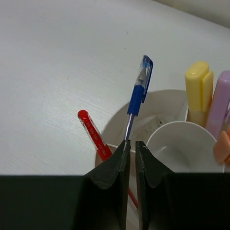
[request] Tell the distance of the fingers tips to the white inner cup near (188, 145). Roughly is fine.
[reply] Close to 64mm.
